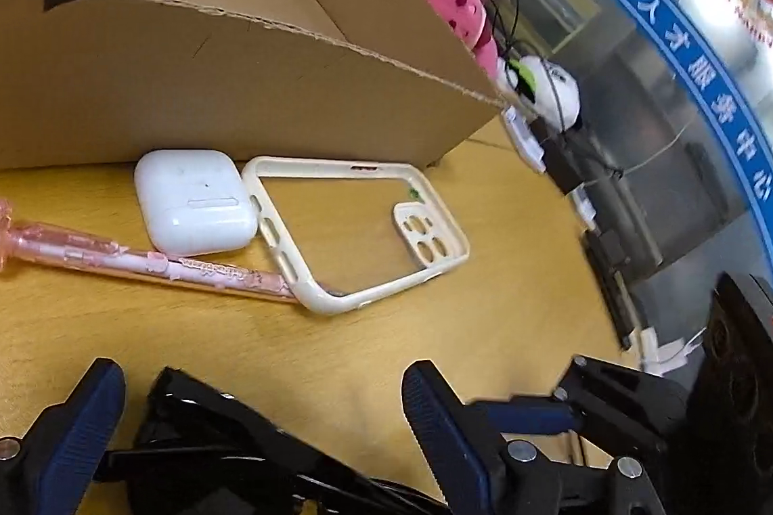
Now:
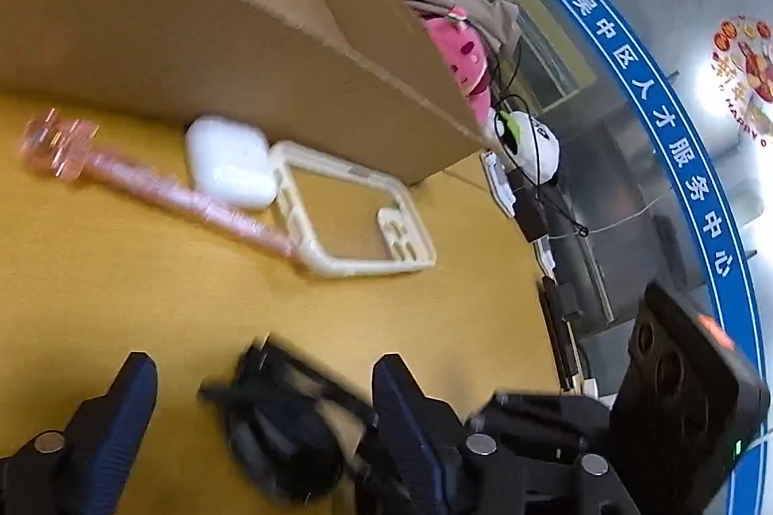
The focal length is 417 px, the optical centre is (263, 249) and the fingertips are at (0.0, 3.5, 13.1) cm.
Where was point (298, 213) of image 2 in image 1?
[288, 245]
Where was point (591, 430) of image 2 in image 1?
[667, 419]
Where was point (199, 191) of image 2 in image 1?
[155, 248]
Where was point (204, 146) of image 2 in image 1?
[154, 189]
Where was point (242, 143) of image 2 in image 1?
[201, 173]
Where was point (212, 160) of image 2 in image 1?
[167, 204]
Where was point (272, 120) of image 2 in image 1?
[240, 133]
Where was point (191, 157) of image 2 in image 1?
[142, 205]
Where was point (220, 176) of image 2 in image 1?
[180, 221]
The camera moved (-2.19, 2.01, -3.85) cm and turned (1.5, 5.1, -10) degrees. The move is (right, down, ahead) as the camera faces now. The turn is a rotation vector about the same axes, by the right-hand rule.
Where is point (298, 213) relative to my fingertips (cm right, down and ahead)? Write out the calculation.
Same point in image 1: (288, 245)
Lens distortion: small
Corrected for the turn = (288, 245) rotated by (-1.5, -5.1, 10) degrees = (250, 257)
Parallax in x = 250 - 298 = -48 px
Pixels from centre = 250 - 263 = -13 px
Depth = (focal length * move right - pixels from centre * move ahead) / parallax = (417 * (-2.19) - (-13) * (-3.85)) / (-48) = (-913.23 - 50.05) / (-48) = -963.28 / (-48) = 20.1 cm
Right of the camera = (x - centre x) * depth / focal length = (298 - 263) * 20.1 / 417 = 1.7 cm
Down from the camera = (y - centre y) * depth / focal length = (213 - 249) * 20.1 / 417 = -1.7 cm
From the fingertips = (right, down, depth) - fingertips = (1.7, -1.7, 20.1) - (0.0, 3.5, 13.1) = (1.7, -5.2, 7.0) cm
Is that point where the fingertips would close? no
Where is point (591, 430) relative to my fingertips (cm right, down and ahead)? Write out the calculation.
Same point in image 1: (667, 419)
Lens distortion: too large to triangulate
Depth ~ 14.0 cm
Right of the camera ~ 15.9 cm
Down from the camera ~ 8.8 cm
From the fingertips = (right, down, depth) - fingertips = (15.9, 8.8, 14.0) - (0.0, 3.5, 13.1) = (15.9, 5.3, 0.9) cm
Is that point where the fingertips would close? no
